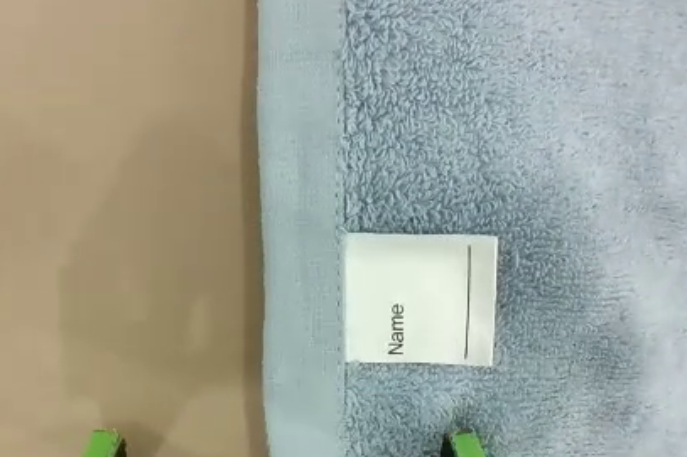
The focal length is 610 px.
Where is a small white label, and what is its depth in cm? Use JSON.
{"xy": [419, 290], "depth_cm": 13.7}
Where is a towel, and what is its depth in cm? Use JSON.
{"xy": [557, 59], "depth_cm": 12.5}
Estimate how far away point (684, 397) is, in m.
0.147
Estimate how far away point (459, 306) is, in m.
0.138
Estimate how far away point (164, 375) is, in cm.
14.2
